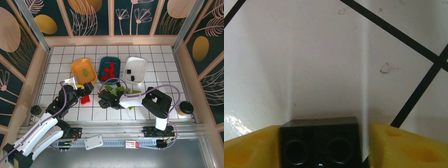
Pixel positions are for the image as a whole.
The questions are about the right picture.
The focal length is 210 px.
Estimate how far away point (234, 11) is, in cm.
11.2
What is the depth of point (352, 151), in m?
0.08
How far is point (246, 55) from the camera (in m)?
0.11
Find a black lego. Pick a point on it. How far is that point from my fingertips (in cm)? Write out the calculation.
Where the fingertips would meet: at (325, 135), depth ≈ 9.3 cm
Black lego: at (318, 151), depth ≈ 7.9 cm
Forward = object depth − fingertip depth = 7.9 − 9.3 = -1.4 cm
Right of the fingertips ≈ -0.3 cm
Down from the fingertips ≈ 0.1 cm
Distance = √(forward² + right² + down²) = √((-1.4)² + (-0.3)² + 0.1²) = 1.4 cm
